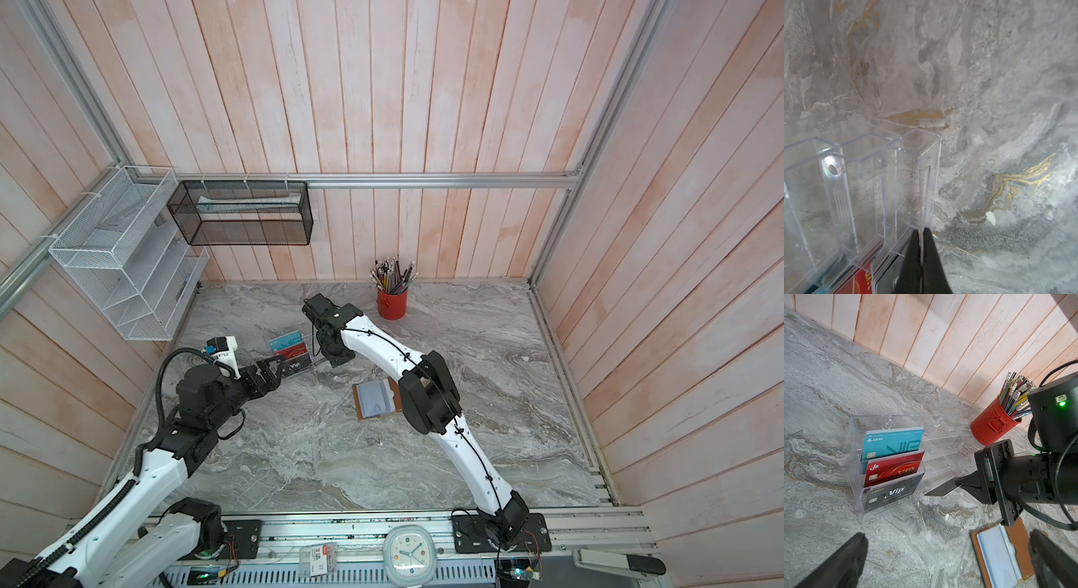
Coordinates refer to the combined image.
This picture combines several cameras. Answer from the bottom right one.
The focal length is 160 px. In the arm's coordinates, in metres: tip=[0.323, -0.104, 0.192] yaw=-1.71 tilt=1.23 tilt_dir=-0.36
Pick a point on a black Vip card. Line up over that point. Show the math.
Black Vip card: at (895, 492)
Going straight down, the gripper lands at: (869, 571)
Error right in the picture ≈ 0.006 m
Error up in the picture ≈ 0.090 m
Picture right, in the arm's axes = (cos(yaw), sin(yaw)) = (cos(-1.71), sin(-1.71)) = (-0.139, -0.990)
Picture up, in the arm's axes = (-sin(yaw), cos(yaw)) = (0.990, -0.139)
Move = error right · picture right + error up · picture up = 0.006 · (-0.139, -0.990) + 0.090 · (0.990, -0.139) = (0.088, -0.018) m
New position = tip + move = (0.323, -0.104) + (0.088, -0.018) = (0.411, -0.122) m
Length of the move = √(0.088² + (-0.018)²) = 0.090 m
Lined up to begin with (within 0.02 m)? 0.090 ≥ 0.02, so no
